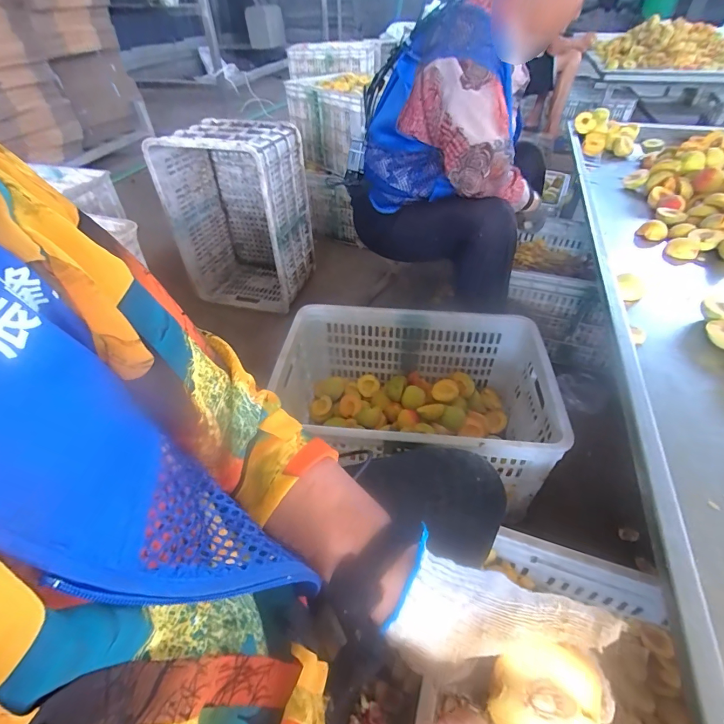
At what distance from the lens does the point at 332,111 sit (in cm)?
133.0

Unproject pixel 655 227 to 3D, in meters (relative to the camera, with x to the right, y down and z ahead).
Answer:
(0.611, -0.281, 0.808)

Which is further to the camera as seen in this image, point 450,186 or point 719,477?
point 450,186

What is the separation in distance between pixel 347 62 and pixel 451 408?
2.18 metres

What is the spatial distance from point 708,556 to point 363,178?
0.97m

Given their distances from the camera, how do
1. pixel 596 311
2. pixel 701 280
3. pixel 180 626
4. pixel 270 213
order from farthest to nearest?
pixel 270 213
pixel 596 311
pixel 701 280
pixel 180 626

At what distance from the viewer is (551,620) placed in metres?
0.22

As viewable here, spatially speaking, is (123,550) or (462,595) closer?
(123,550)

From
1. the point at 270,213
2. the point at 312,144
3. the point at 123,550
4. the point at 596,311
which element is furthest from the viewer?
the point at 312,144

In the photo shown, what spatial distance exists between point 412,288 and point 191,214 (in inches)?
30.23

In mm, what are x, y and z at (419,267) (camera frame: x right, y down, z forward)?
(197, -319, 1314)

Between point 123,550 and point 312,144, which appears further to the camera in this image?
point 312,144

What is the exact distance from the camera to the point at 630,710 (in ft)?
1.55

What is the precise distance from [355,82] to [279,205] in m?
0.75

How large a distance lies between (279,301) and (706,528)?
3.943 feet

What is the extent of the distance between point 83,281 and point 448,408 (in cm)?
79.2

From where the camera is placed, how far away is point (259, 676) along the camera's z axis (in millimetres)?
224

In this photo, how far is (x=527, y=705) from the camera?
0.22 meters

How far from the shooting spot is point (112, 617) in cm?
15.5

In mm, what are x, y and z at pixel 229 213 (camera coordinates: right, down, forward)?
(-477, -532, 1391)

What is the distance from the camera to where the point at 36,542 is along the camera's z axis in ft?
0.46

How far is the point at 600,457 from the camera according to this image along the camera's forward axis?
35.12 inches

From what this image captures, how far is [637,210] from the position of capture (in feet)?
3.10
